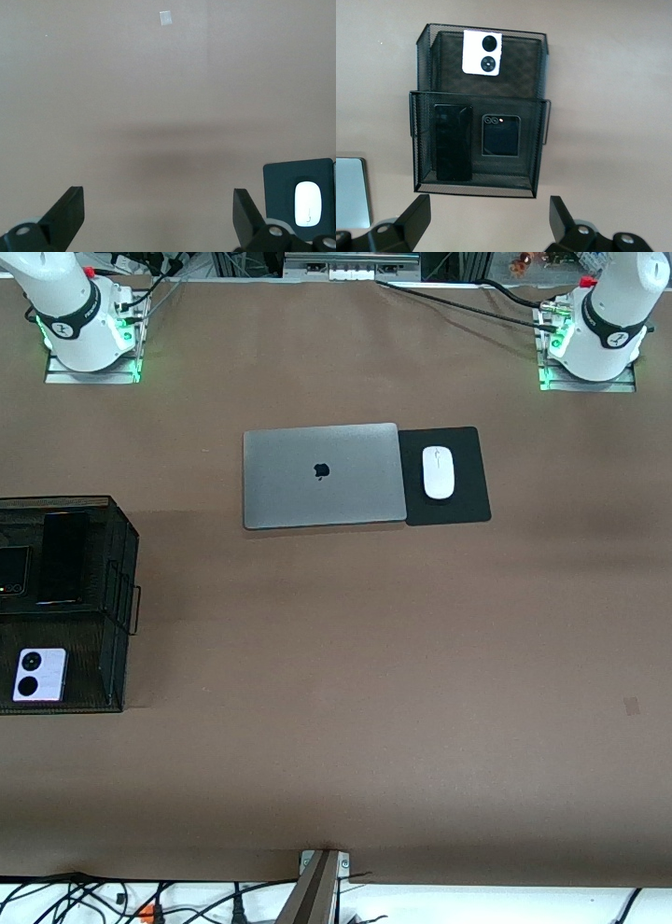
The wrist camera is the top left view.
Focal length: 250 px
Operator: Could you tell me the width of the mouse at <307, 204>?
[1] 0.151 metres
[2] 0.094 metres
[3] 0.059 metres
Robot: 3
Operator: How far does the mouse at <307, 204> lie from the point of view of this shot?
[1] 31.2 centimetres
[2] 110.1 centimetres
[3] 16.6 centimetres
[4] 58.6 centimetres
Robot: 4
